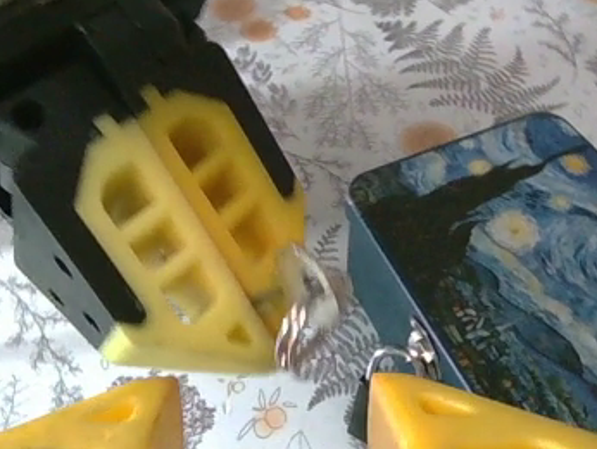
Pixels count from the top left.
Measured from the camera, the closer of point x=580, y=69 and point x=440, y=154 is point x=440, y=154.
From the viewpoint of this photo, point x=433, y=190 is 33.0 cm away.
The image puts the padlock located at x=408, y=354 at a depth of 31.1 cm.
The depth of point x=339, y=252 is 40.0 cm.
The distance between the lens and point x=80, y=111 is 12.5 cm.
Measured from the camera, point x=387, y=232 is 31.5 cm away.
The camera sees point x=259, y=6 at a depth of 55.4 cm.
